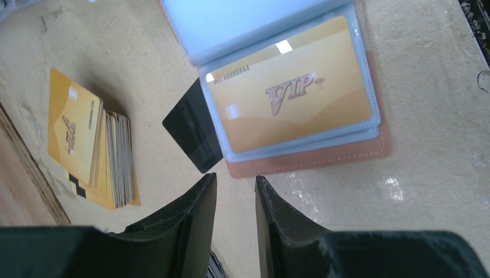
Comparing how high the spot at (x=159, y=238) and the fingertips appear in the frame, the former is lower.
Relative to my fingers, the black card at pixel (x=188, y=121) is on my left.
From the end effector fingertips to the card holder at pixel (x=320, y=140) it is 5.6 centimeters.
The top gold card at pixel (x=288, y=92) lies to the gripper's right.
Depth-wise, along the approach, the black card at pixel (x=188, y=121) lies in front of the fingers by 5.6 centimeters.
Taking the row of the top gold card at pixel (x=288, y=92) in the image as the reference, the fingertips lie below it.
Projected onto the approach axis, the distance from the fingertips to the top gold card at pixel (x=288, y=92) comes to 3.3 centimeters.
